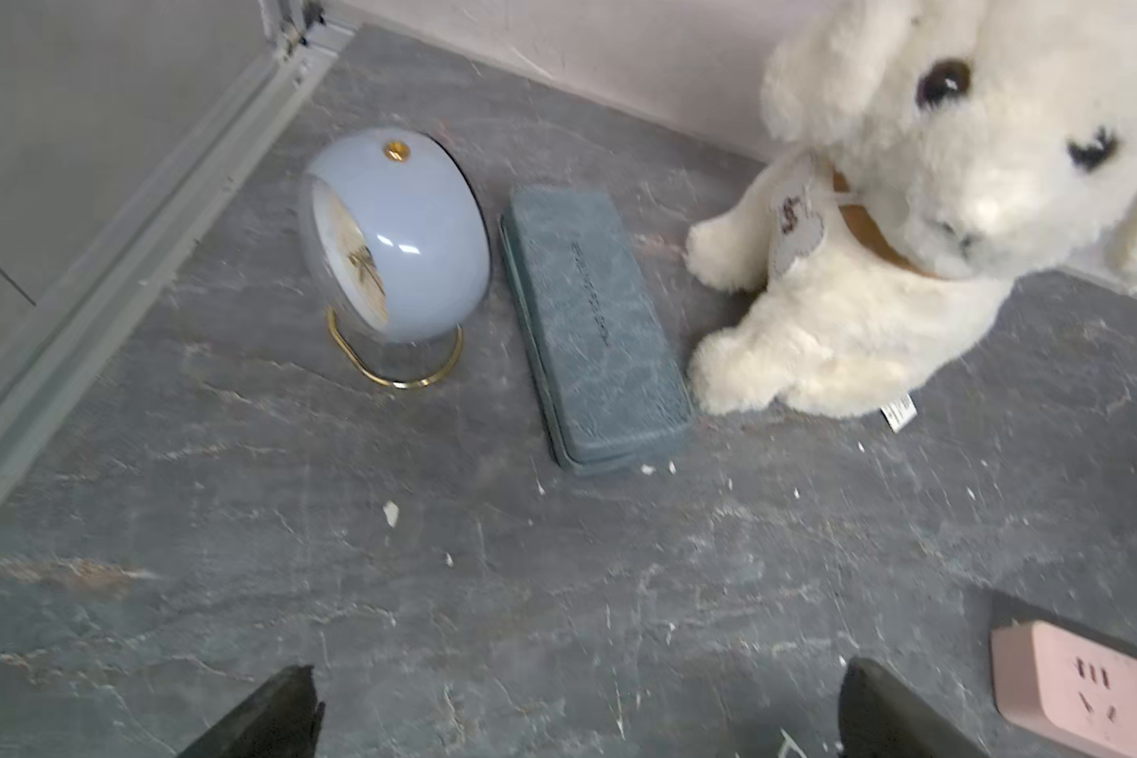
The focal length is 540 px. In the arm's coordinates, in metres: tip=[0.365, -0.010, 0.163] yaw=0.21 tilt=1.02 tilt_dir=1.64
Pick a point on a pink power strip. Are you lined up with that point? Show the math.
Pink power strip: at (1076, 692)
Where the gripper would land if lowered straight down: (497, 722)
Gap right in the image: about 0.265 m
Gap up in the image: about 0.011 m
Image right, in the arm's axes = (cos(yaw), sin(yaw)) = (cos(0.21), sin(0.21)) = (0.978, 0.208)
Image up, in the arm's axes = (-sin(yaw), cos(yaw)) = (-0.208, 0.978)
Move = gap right * image right + gap up * image up = 0.265 * (0.978, 0.208) + 0.011 * (-0.208, 0.978) = (0.257, 0.066) m
Target = tip + move = (0.365, -0.010) + (0.257, 0.066) = (0.622, 0.056) m
Distance to move = sqrt(0.257^2 + 0.066^2) = 0.265 m
Lined up (within 0.02 m)? 0.265 >= 0.02, so no
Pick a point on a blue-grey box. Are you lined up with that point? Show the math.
Blue-grey box: at (613, 395)
Where the gripper would land if lowered straight down: (497, 722)
Gap right in the image: about 0.044 m
Gap up in the image: about 0.129 m
Image right, in the arm's axes = (cos(yaw), sin(yaw)) = (cos(0.21), sin(0.21)) = (0.978, 0.208)
Image up, in the arm's axes = (-sin(yaw), cos(yaw)) = (-0.208, 0.978)
Move = gap right * image right + gap up * image up = 0.044 * (0.978, 0.208) + 0.129 * (-0.208, 0.978) = (0.016, 0.135) m
Target = tip + move = (0.365, -0.010) + (0.016, 0.135) = (0.381, 0.125) m
Distance to move = sqrt(0.016^2 + 0.135^2) = 0.136 m
Lined up (within 0.02 m)? 0.136 >= 0.02, so no
